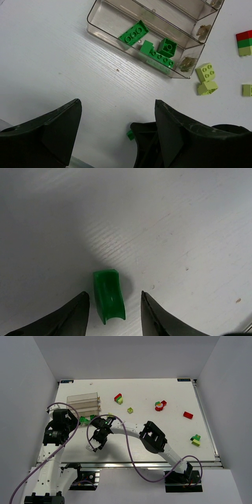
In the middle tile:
I need the width of the small dark green lego near <108, 295>.
19 mm
The small dark green lego near <108, 295>: how long?
34 mm
